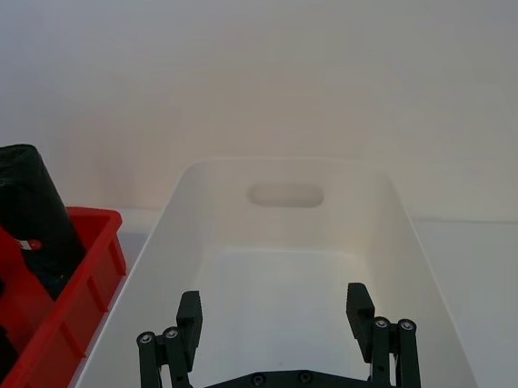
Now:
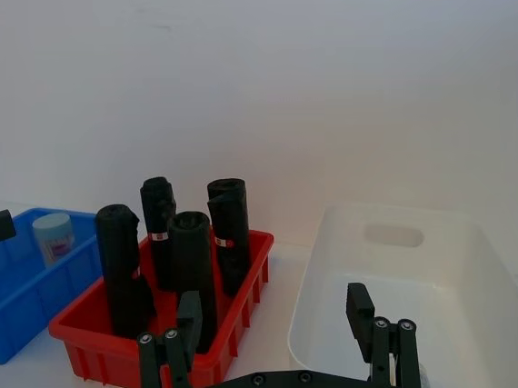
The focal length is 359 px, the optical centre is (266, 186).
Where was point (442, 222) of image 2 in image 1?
[344, 174]
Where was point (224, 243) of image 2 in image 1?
[26, 246]
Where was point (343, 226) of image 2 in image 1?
[216, 190]
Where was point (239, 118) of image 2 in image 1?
[49, 40]
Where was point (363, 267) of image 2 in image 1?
[252, 238]
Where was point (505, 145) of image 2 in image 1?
[424, 61]
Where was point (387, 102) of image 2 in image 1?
[261, 2]
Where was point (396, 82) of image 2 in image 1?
out of view
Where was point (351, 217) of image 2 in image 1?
[226, 177]
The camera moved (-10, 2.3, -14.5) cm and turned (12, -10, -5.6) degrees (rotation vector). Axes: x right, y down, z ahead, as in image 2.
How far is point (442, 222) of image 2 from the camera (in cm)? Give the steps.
Match in image 1: (344, 174)
Lens distortion: small
Corrected for the turn = (344, 174) rotated by (-12, 10, 5.6) degrees = (412, 263)
Shift in y = 263 - 222 = 41 px
Pixels from centre = 263 - 186 = 77 px
Depth = (focal length × move down - pixels from centre × move ahead) / shift = (359 × 2.3 - 77 × (-14.5)) / 41 = (825.7 - (-1116.5)) / 41 = 1942.2 / 41 = 47.4 cm
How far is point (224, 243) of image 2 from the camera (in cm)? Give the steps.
Match in image 1: (26, 246)
Lens distortion: small
Corrected for the turn = (26, 246) rotated by (-12, 10, 5.6) degrees = (91, 297)
Shift in x = 91 - 224 = -133 px
Pixels from centre = 91 - 266 = -175 px
Depth = (focal length × move right - pixels from centre × move ahead) / shift = (359 × (-10) - (-175) × (-14.5)) / (-133) = (-3590 - 2537.5) / (-133) = -6127.5 / (-133) = 46.1 cm
